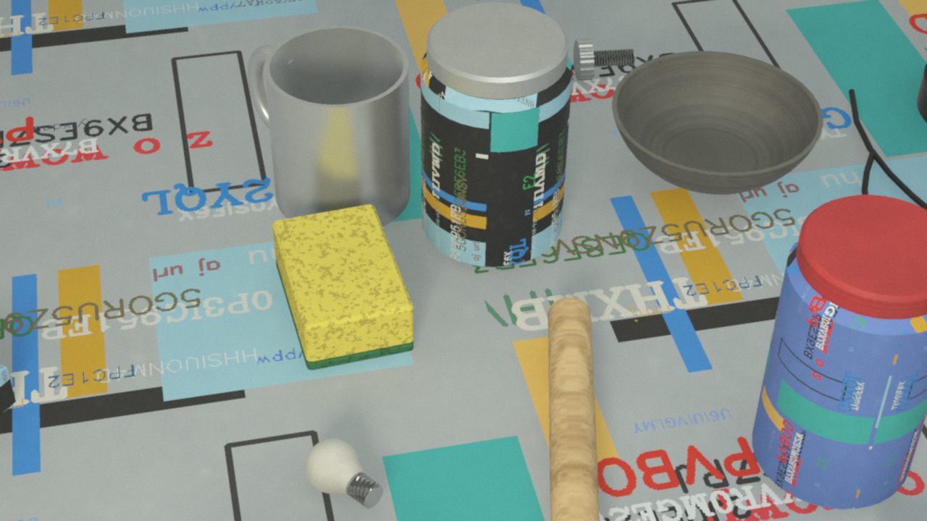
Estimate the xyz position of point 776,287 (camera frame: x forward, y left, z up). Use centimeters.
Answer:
(93.9, -19.0, -1.6)

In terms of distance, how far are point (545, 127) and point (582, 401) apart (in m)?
0.161

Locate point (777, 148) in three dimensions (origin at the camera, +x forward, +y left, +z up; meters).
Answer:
(1.024, -0.207, 0.074)

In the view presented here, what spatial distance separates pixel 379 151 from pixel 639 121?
196 mm

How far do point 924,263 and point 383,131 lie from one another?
341 millimetres

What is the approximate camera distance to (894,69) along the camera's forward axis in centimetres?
111.3

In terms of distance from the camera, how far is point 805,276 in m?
0.736

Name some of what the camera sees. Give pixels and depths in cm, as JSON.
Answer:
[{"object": "bolt", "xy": [597, 58], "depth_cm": 108.9}, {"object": "bulb", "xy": [340, 472], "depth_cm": 79.6}]

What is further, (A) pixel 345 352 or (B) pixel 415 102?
(B) pixel 415 102

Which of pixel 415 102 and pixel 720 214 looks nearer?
pixel 720 214

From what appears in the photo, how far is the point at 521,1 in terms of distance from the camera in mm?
1175

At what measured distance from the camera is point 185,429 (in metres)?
0.847

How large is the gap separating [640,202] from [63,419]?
385mm

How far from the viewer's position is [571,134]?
41.38 inches

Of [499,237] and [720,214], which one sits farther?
[720,214]

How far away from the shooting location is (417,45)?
112.8cm

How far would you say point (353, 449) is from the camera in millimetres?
810

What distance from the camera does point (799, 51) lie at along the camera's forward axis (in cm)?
112.9
